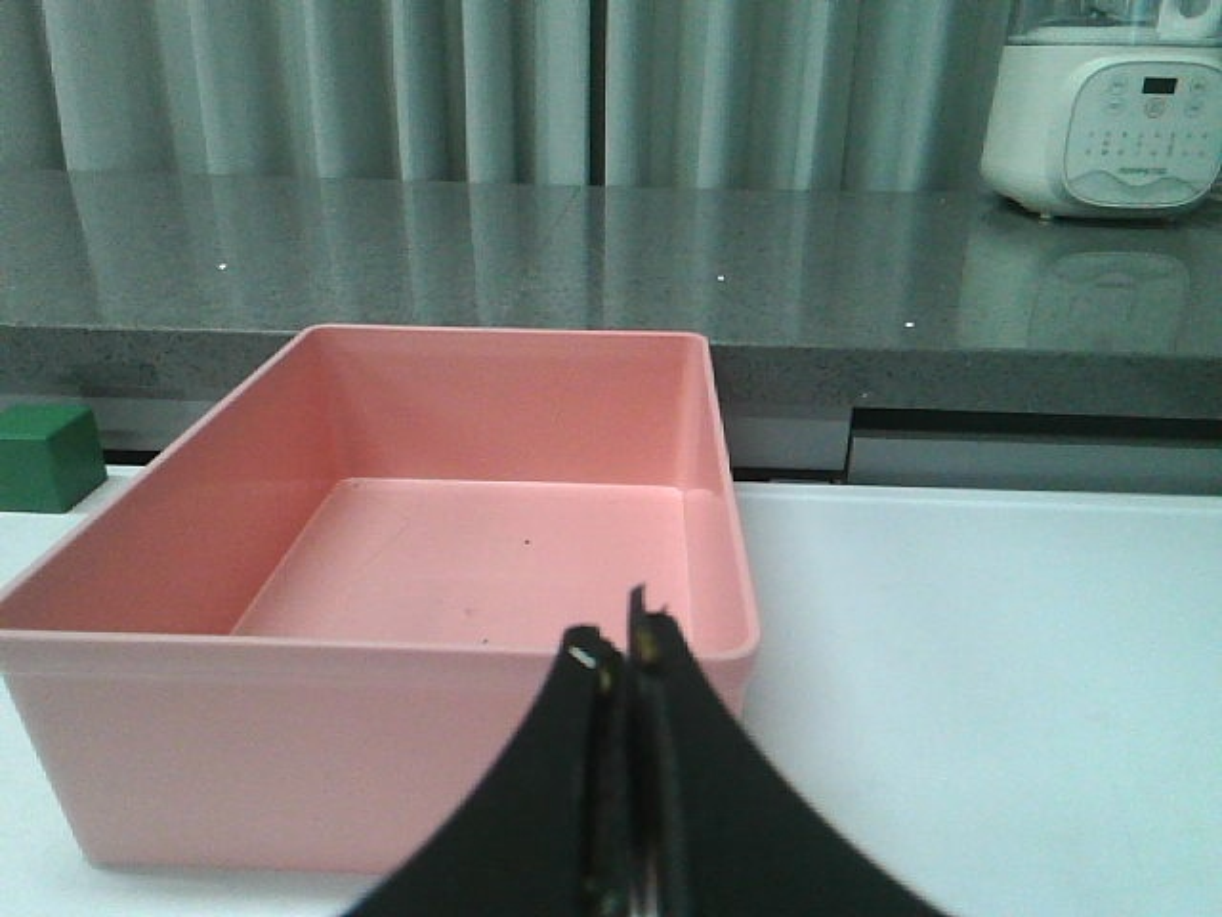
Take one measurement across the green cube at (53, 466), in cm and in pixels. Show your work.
Actual span ≈ 6.6 cm
Endpoints: (53, 404), (53, 511)
Span in the image = 511 - 404 = 107 px
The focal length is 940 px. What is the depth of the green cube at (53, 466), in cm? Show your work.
Depth = focal length × actual span / span in the image = 940 × 6.6 / 107 = 58.0 cm
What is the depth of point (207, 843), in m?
0.321
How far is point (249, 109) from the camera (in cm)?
116.3
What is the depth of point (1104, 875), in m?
0.330
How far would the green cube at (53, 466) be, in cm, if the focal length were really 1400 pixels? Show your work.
Depth = focal length × actual span / span in the image = 1400 × 6.6 / 107 = 86.4 cm
